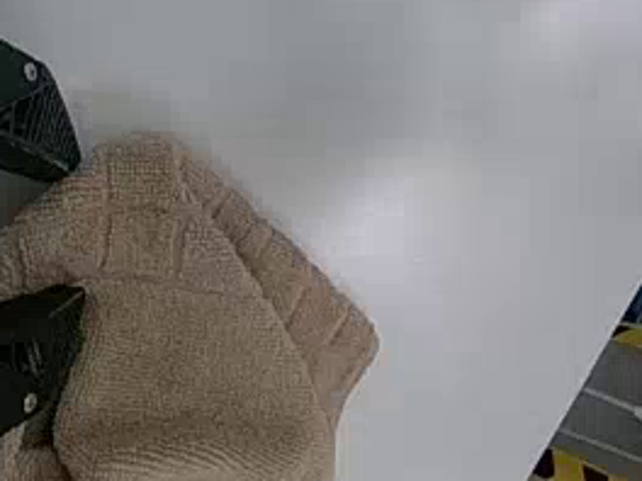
Is pixel (227, 224) more than 0.45 meters from where the picture was taken? Format: JSON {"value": false}
Point to the towel, then give the depth in m. Format: JSON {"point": [193, 370], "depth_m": 0.22}
